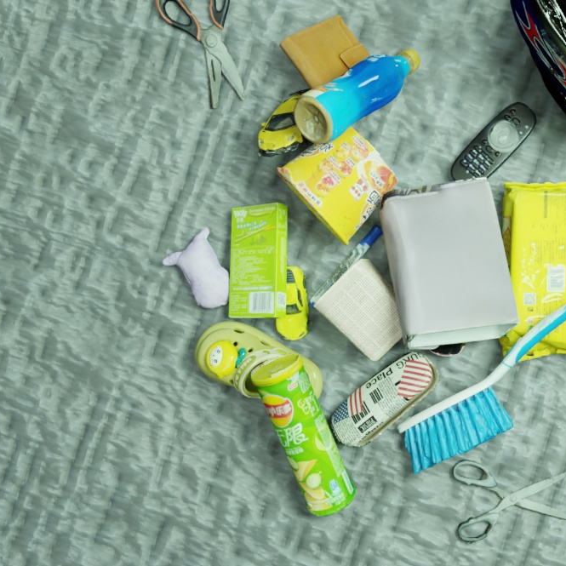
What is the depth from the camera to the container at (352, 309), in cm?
104.4
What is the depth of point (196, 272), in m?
1.089
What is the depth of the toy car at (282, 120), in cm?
103.4
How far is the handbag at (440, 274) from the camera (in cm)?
99.1
